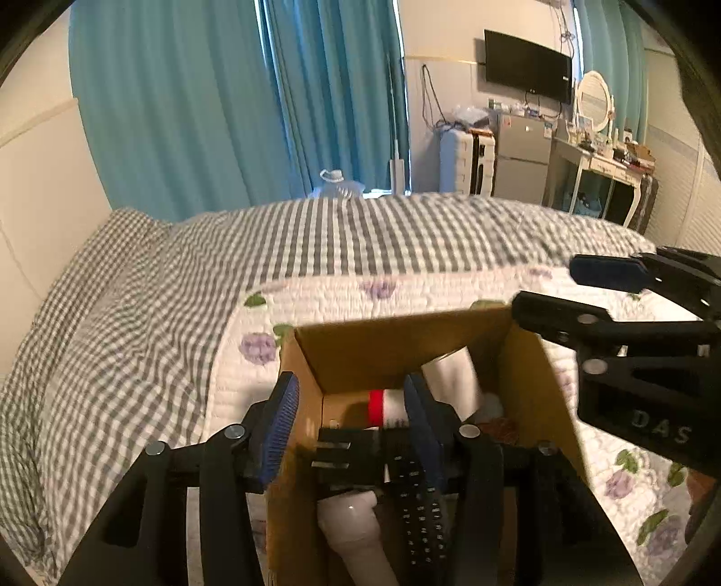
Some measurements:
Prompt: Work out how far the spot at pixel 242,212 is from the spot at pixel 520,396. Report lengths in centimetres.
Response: approx. 56.8 centimetres

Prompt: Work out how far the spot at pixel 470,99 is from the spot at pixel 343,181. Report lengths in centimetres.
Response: approx. 114.4 centimetres

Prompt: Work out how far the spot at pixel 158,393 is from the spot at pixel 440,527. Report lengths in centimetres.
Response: approx. 30.8 centimetres

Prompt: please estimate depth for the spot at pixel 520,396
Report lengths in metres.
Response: approx. 0.186 metres

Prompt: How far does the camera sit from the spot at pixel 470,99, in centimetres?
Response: approx. 137.6 centimetres

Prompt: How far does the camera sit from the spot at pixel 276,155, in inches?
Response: approx. 64.3 inches

